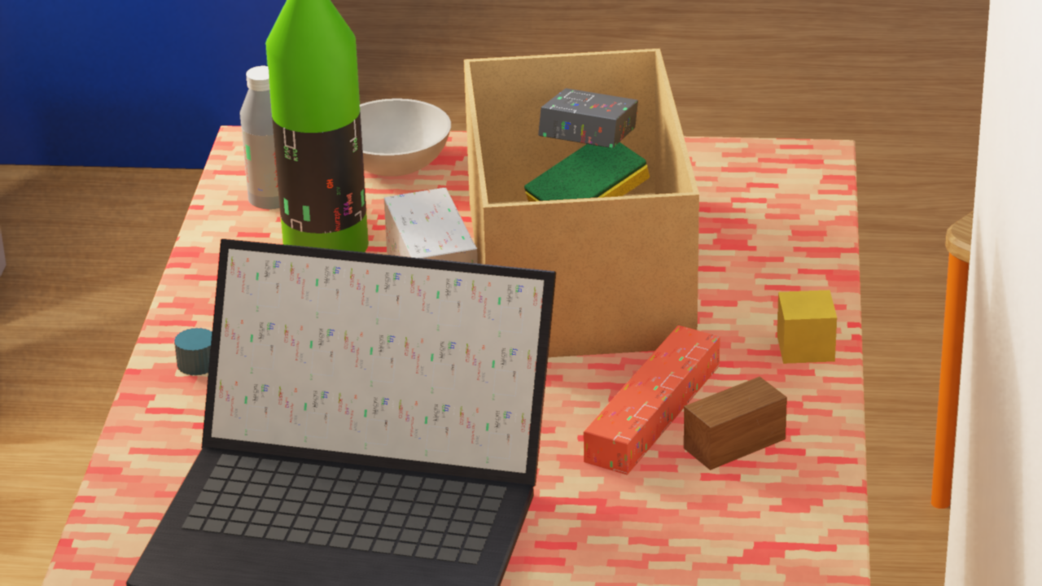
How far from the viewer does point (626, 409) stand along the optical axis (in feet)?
7.774

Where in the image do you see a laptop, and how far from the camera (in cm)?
(361, 423), 234.6 cm

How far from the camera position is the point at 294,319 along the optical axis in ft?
7.735

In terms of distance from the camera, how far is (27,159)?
4789mm

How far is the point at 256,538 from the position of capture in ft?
7.411

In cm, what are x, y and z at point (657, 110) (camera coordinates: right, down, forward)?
(14.0, -18.7, 269.3)

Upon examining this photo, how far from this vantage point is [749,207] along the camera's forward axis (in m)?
2.740

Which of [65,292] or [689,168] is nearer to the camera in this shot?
[689,168]

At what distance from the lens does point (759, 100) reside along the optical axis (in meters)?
4.945

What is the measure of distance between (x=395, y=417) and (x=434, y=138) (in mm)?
577

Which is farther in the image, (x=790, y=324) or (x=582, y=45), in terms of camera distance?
(x=582, y=45)

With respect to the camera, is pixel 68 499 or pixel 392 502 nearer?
pixel 392 502

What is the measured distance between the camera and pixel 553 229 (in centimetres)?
243.3

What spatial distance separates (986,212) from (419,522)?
797 millimetres

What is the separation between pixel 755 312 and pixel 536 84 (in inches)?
13.24

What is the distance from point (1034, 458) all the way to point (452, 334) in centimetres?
51.7

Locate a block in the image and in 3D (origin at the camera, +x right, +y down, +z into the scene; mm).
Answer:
(734, 422), at (190, 116, 2336)

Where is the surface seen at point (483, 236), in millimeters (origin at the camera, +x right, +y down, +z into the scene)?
(-35, -53, 2460)

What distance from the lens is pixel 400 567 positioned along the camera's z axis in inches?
87.38
